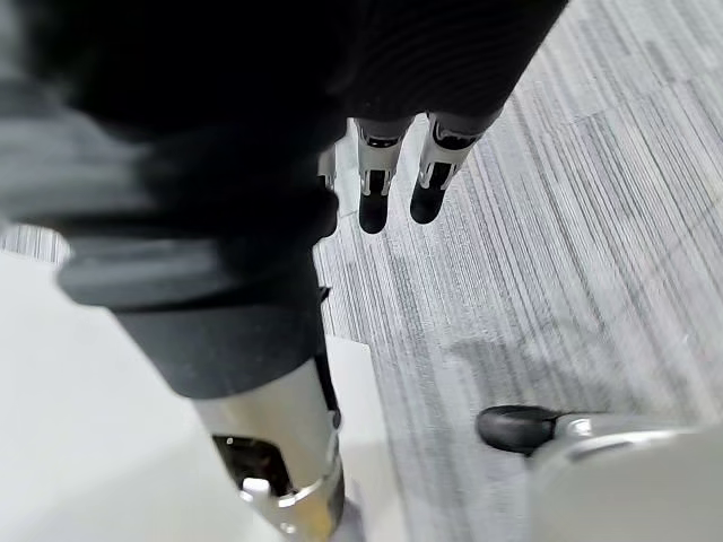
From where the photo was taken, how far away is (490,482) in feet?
1.585

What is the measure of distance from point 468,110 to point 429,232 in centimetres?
51.5

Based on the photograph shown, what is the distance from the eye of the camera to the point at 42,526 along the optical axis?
0.473 ft

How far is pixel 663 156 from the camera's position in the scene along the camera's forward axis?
470mm

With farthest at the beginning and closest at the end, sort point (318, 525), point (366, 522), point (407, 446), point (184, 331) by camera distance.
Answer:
point (407, 446) → point (366, 522) → point (318, 525) → point (184, 331)

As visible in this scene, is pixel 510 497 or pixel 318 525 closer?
pixel 318 525

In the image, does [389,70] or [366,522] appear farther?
[366,522]

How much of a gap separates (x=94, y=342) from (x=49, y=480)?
0.218 feet

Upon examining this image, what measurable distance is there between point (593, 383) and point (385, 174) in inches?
18.51

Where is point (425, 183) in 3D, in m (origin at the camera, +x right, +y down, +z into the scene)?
(0.035, -0.048, 0.159)

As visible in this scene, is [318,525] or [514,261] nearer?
[318,525]

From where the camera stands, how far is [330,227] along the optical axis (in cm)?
6.9

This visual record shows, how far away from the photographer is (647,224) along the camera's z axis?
0.466 m

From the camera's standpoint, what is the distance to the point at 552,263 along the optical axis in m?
0.503

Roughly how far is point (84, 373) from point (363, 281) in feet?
1.549

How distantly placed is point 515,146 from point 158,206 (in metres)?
0.624

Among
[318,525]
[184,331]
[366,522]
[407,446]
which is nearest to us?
[184,331]

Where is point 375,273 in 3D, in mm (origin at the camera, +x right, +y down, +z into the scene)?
(44, -20, 610)

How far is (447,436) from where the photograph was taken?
0.517 meters

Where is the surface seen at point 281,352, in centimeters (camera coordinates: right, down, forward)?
(-1.4, 1.4, 7.0)

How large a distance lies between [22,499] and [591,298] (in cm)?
58.9

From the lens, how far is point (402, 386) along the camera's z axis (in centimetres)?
55.5

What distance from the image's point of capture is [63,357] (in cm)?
17.1
